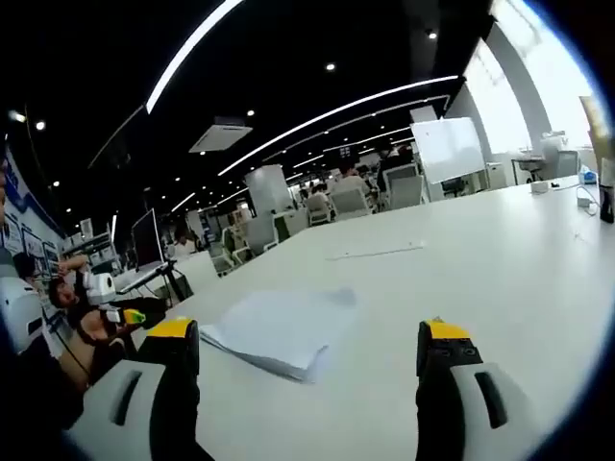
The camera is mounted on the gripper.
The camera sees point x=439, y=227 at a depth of 0.56 m.
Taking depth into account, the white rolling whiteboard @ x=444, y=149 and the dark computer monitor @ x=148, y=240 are 2.35 m apart.
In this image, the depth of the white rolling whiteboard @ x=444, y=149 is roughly 1.50 m.
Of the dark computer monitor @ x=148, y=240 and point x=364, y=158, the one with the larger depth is point x=364, y=158.
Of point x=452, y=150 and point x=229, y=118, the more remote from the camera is point x=229, y=118.
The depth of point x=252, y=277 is 0.69 m.
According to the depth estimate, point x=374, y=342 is 0.24 m from the camera.
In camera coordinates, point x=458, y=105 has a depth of 3.34 m.
